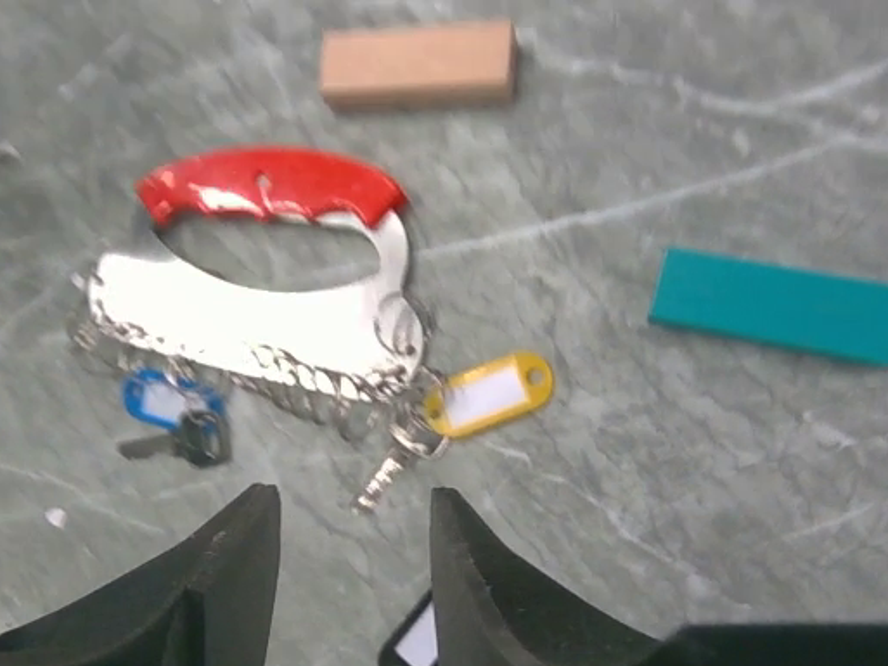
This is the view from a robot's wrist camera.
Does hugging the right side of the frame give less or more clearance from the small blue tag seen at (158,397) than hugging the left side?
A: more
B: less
A
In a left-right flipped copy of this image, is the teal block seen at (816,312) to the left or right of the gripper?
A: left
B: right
A
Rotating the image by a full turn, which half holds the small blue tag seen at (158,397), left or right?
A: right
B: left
B
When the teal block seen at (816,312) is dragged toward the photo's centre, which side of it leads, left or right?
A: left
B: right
A
